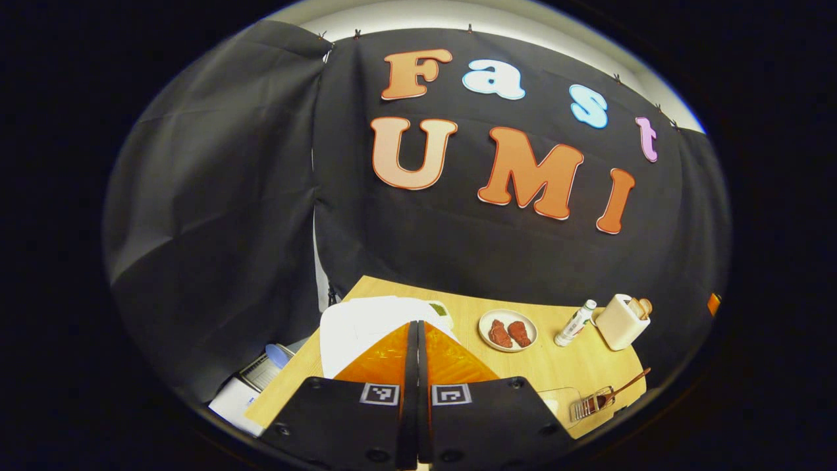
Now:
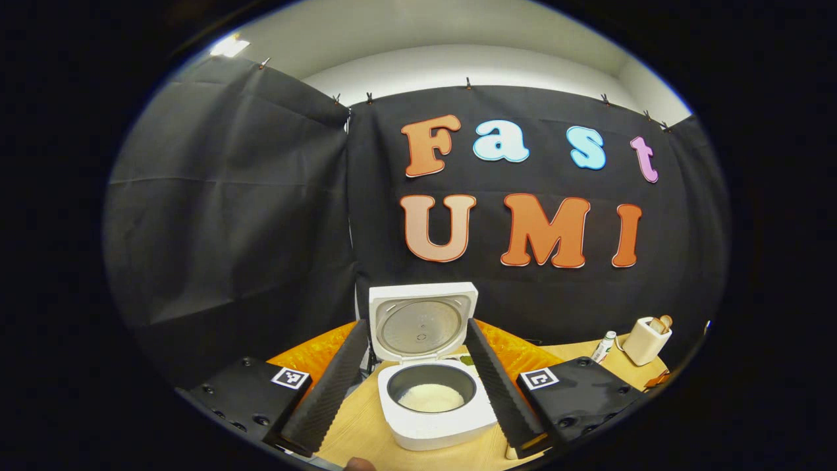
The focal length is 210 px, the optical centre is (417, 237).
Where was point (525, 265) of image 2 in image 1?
[505, 204]
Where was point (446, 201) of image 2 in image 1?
[424, 124]
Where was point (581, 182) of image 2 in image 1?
[578, 134]
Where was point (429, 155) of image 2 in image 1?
[410, 81]
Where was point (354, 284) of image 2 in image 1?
[313, 212]
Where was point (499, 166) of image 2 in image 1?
[489, 100]
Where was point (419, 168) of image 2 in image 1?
[397, 91]
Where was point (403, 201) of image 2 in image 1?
[374, 122]
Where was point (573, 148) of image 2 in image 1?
[574, 102]
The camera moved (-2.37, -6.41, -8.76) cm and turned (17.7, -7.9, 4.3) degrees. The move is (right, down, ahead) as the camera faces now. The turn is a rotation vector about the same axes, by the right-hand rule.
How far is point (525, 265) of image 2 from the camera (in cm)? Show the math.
In image 1: (505, 204)
Lens distortion: too large to triangulate
Depth by eye ≈ 73.5 cm
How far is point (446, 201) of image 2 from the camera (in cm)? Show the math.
In image 1: (424, 124)
Lens distortion: too large to triangulate
Depth by eye ≈ 81.7 cm
